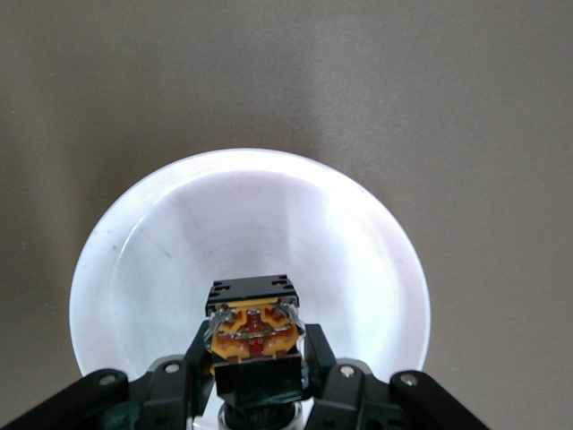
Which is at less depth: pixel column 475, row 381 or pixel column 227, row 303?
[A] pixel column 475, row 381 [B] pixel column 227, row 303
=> B
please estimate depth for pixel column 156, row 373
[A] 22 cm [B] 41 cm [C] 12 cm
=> C
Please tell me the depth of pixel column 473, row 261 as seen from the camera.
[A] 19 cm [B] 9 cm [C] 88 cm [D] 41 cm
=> A
